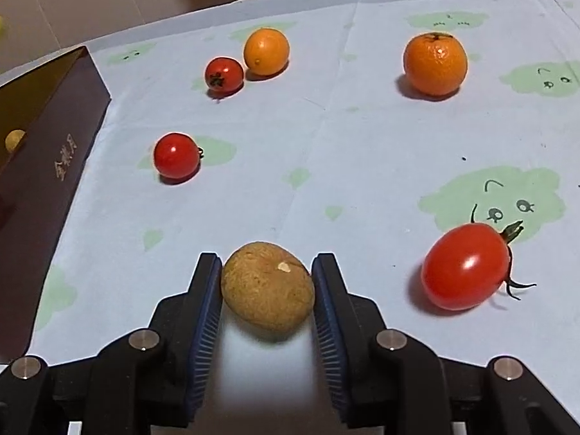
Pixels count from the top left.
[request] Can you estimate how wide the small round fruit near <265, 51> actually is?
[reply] Roughly 3.5cm
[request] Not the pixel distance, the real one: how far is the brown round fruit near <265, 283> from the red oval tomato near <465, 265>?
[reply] Roughly 6.2cm
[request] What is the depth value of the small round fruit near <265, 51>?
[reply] Roughly 28.7cm
